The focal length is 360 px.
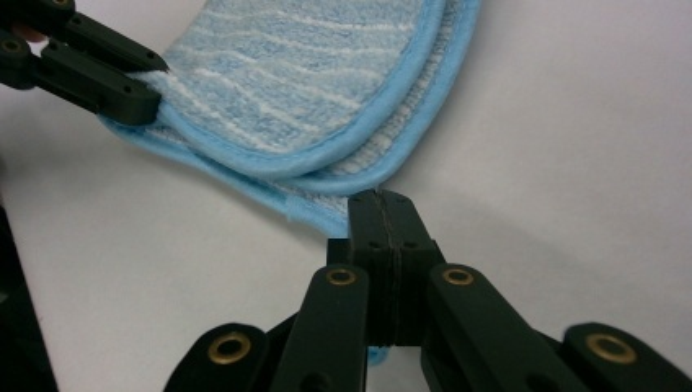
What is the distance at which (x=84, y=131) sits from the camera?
213mm

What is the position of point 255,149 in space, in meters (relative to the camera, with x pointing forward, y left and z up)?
(0.151, 0.038, 0.020)

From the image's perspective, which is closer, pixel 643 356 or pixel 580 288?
pixel 643 356

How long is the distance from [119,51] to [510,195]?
0.168 m

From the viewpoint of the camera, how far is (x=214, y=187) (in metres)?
0.165

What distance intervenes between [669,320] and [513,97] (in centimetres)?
8.9

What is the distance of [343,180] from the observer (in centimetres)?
12.8

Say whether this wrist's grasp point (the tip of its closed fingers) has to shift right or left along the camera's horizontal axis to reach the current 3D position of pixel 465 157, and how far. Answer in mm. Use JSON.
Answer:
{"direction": "right", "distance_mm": 38}

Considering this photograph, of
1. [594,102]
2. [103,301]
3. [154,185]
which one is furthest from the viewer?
[154,185]

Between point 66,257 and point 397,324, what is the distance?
0.173m

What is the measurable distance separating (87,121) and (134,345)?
5.90 inches

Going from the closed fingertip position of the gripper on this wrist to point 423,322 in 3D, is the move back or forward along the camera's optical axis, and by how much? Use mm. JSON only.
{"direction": "back", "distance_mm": 34}

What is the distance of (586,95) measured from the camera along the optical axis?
0.133 meters

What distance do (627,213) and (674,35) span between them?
78mm

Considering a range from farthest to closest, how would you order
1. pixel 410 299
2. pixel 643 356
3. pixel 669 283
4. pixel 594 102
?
pixel 594 102 → pixel 669 283 → pixel 410 299 → pixel 643 356

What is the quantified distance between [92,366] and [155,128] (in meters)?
0.105

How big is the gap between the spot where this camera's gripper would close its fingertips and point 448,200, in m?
0.035

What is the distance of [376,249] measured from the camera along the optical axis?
0.078m

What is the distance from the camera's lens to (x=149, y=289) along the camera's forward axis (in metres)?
0.149

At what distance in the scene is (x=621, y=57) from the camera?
13.6 cm

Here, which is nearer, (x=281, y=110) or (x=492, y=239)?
(x=492, y=239)

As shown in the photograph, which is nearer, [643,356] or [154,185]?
[643,356]

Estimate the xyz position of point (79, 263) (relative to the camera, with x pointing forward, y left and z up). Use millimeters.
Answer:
(166, 126, -32)

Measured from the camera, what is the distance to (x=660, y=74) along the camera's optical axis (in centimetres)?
12.9

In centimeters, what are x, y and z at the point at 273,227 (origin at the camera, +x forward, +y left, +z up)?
(14.6, 2.9, -1.3)

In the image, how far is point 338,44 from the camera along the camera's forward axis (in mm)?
170

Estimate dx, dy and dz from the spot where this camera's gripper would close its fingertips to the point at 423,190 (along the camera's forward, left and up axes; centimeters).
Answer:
(2.3, -2.1, 1.1)
